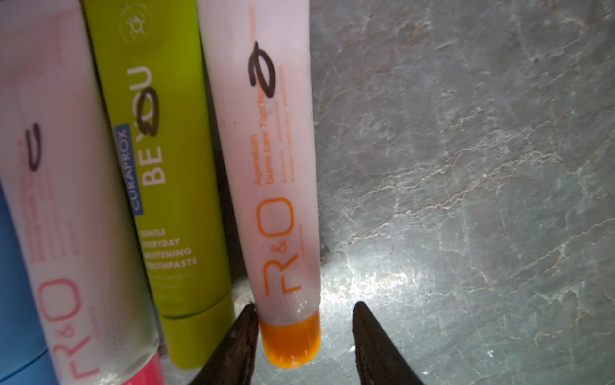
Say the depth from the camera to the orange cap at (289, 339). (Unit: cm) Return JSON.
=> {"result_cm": 8.8}
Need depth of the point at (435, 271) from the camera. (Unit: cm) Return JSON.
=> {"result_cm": 12.6}
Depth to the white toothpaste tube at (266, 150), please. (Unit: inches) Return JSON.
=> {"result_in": 3.1}
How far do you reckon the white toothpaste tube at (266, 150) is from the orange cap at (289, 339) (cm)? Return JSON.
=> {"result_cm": 7.2}
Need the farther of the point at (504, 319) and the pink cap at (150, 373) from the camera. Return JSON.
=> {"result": "point at (504, 319)"}
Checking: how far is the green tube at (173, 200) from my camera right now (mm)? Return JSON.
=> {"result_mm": 82}
